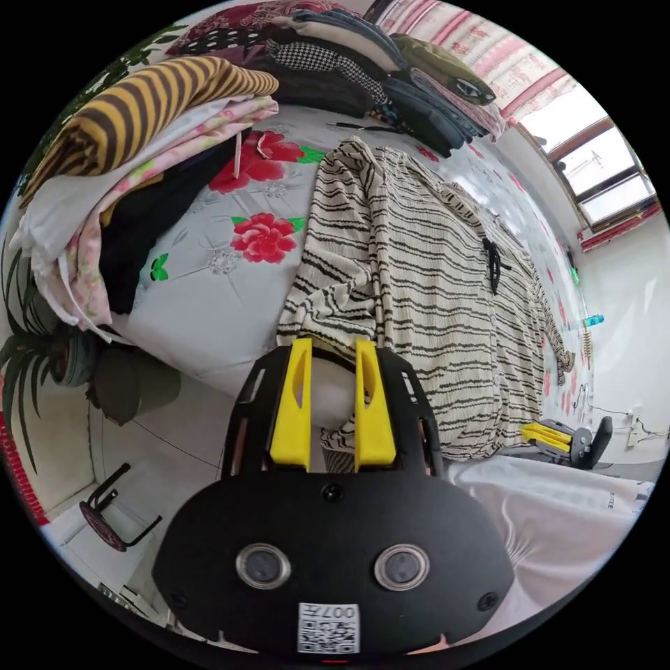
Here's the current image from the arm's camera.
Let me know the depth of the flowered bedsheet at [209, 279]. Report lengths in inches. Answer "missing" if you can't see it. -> Its depth is about 7.2 in.
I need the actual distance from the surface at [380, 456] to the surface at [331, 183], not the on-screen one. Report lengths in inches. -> Close to 13.5 in.
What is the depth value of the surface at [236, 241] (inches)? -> Approximately 7.9 in.
